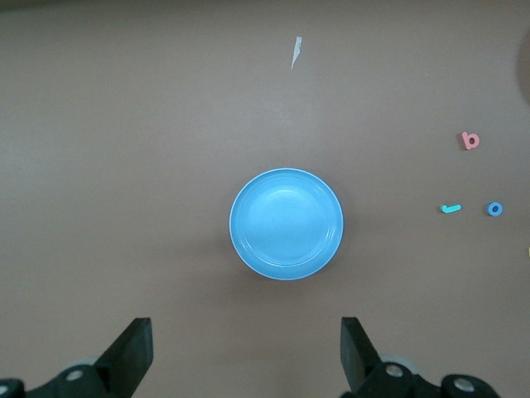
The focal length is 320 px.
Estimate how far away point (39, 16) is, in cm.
54.4
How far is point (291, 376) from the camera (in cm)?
60.8
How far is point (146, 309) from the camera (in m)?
0.599
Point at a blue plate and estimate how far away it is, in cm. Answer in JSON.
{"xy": [286, 215], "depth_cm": 57.2}
